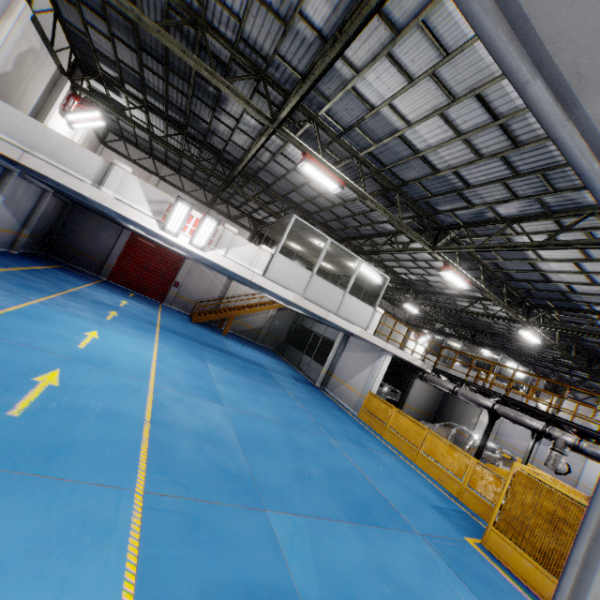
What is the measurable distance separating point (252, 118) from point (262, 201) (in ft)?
27.7

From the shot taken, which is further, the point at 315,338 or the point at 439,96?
the point at 315,338

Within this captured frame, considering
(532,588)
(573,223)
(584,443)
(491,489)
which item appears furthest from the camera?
(584,443)

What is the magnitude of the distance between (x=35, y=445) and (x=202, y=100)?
1217 centimetres

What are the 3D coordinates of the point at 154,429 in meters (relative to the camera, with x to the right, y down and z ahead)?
(-2.82, 2.51, 5.80)

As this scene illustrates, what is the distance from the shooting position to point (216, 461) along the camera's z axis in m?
5.73

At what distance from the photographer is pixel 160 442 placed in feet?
18.0

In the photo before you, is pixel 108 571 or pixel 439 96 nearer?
pixel 108 571

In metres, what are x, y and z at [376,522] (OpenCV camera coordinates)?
(1.61, 4.68, 6.31)

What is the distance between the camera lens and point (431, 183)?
32.8ft

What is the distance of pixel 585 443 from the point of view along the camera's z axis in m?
10.5

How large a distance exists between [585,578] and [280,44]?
1007 cm

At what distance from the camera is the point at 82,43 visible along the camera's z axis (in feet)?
38.1

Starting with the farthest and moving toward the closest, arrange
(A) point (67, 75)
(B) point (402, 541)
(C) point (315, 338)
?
(C) point (315, 338) → (A) point (67, 75) → (B) point (402, 541)

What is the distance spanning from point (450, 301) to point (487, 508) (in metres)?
14.4

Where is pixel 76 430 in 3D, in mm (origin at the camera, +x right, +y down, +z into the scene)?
(-3549, 2076, 4762)

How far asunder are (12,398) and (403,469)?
1114 centimetres

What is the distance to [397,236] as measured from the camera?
15.2m

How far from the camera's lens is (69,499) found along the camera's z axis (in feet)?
11.7

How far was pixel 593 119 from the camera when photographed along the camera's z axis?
1.17m

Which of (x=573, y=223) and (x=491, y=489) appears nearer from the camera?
(x=573, y=223)

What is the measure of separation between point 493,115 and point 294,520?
9.17 meters

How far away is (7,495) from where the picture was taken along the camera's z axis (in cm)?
327
